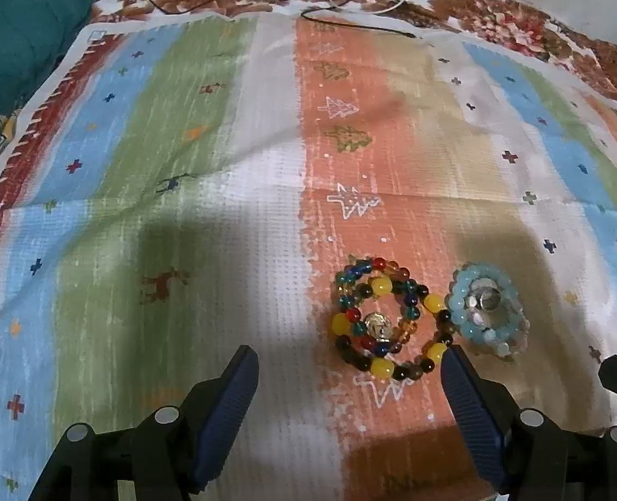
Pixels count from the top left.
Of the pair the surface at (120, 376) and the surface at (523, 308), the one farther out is the surface at (523, 308).
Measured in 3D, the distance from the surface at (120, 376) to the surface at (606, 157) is 692 mm.
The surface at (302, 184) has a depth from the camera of 264 mm.
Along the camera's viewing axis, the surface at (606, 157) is 378 mm out.
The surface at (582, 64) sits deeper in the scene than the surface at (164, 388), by 416 mm.
